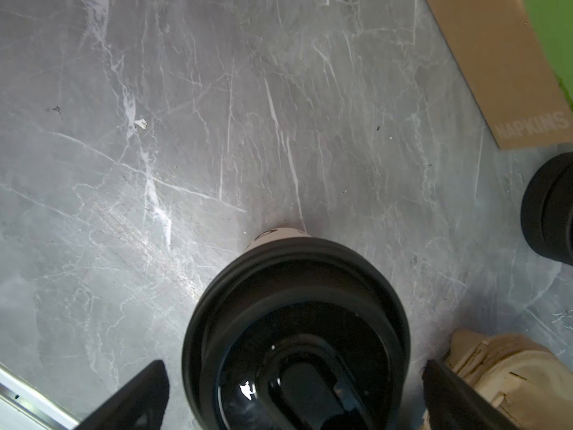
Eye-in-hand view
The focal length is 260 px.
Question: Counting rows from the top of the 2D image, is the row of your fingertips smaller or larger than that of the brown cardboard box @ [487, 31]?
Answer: The row number is larger for the fingertips.

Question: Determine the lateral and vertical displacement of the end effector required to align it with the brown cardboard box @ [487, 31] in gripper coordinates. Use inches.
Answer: Go 4.8 in right and 4.6 in up.

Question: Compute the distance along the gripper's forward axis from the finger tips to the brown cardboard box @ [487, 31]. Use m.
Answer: That'd be 0.139 m.

